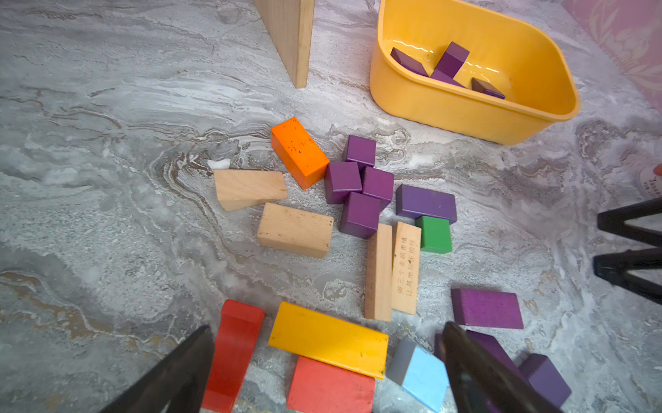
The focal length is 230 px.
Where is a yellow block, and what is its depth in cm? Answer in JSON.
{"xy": [344, 349], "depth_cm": 17.7}
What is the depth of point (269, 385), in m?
0.17
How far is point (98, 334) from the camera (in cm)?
16.8
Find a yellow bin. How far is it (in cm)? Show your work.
Location: (448, 111)
Edge pixels: (374, 45), (579, 97)
Span in pixels = sqrt((579 - 374)**2 + (97 - 45)**2) = 211 px
Physical span ~ 24.7 cm
Distance from the camera = focal length * physical span / span in pixels = 230 * 24.7 / 211 = 26.9 cm
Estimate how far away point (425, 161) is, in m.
0.28
